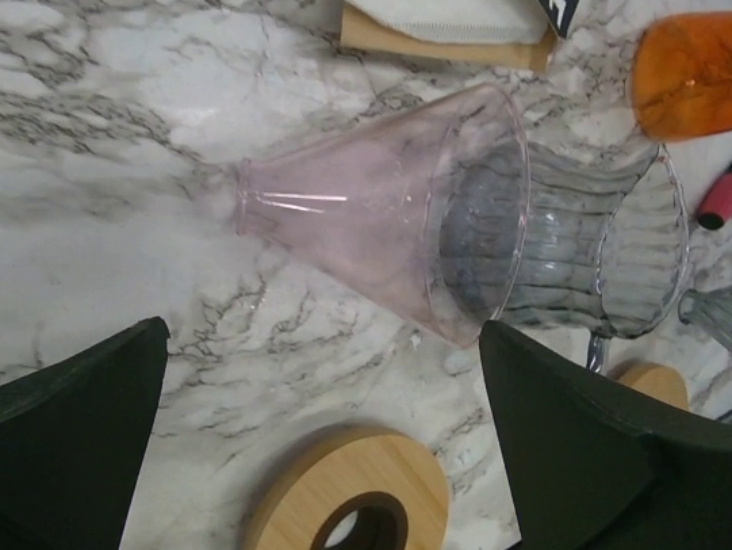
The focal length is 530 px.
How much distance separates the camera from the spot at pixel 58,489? About 3.6 in from the camera.
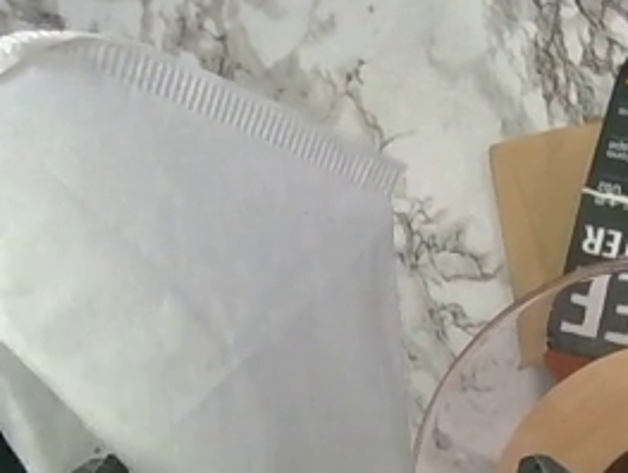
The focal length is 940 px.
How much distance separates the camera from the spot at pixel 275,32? About 21.5 in from the camera.
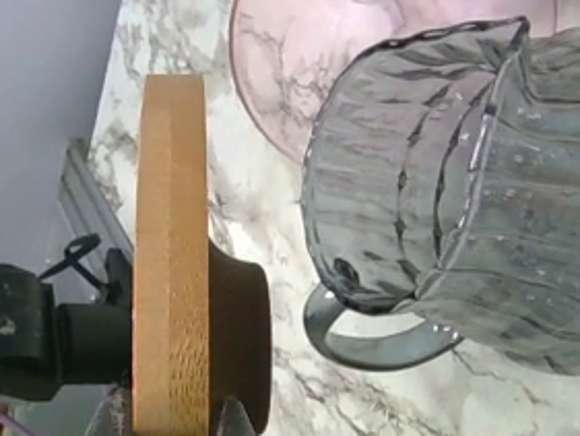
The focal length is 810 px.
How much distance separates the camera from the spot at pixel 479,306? About 8.8 in from the camera.
